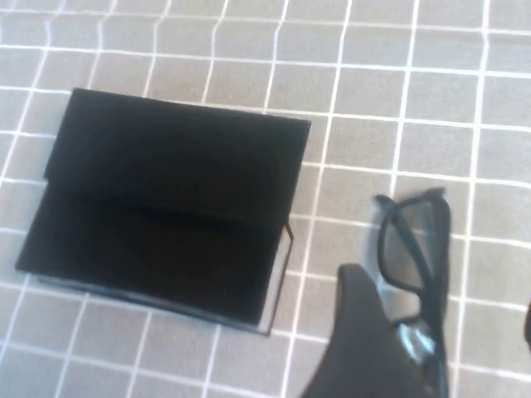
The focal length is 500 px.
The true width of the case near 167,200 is 16.8 centimetres.
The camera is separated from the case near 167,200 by 31.6 centimetres.
